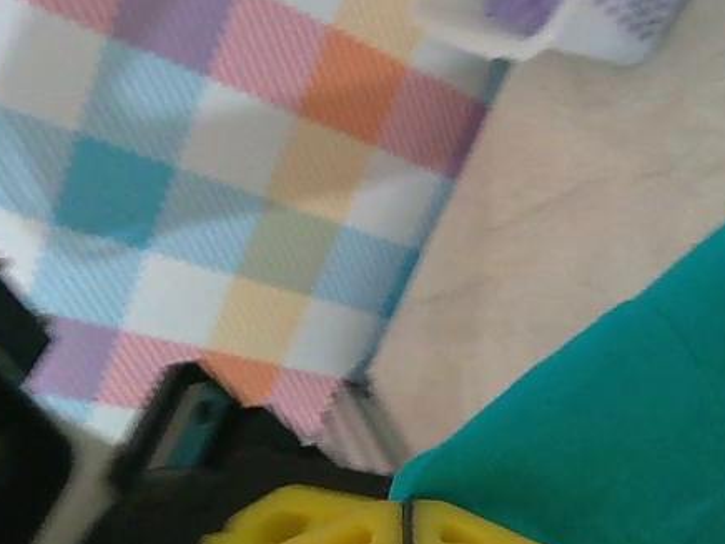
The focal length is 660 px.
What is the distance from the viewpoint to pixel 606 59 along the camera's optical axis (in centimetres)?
44.8

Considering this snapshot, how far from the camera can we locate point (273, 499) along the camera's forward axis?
127 millimetres

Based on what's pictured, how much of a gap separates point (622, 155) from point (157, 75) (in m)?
0.398

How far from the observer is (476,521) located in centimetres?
8.0

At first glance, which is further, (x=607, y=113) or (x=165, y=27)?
(x=165, y=27)

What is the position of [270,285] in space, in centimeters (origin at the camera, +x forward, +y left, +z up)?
(69.2, 9.6, -1.4)

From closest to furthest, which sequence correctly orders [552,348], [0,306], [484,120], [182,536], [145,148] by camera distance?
1. [0,306]
2. [182,536]
3. [552,348]
4. [145,148]
5. [484,120]

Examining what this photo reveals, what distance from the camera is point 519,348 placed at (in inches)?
19.46

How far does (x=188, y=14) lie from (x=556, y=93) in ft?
1.060

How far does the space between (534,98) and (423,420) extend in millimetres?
302

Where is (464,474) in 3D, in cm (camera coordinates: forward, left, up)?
(9.6, -1.5, -3.0)

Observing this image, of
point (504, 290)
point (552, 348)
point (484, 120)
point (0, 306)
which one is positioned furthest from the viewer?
point (484, 120)

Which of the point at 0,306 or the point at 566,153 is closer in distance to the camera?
the point at 0,306

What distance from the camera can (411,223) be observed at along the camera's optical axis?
717mm

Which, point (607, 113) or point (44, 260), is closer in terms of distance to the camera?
point (607, 113)

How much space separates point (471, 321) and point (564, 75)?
0.725 ft

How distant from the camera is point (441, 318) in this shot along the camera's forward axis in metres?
0.604

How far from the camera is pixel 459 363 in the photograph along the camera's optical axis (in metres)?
0.560

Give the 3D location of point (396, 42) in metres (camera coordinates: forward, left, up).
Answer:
(0.642, -0.034, 0.223)

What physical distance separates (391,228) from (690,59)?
0.356 metres

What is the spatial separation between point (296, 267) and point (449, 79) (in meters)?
0.250

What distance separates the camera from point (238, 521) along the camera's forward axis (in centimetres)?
12.5

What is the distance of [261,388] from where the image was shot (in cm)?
73.2
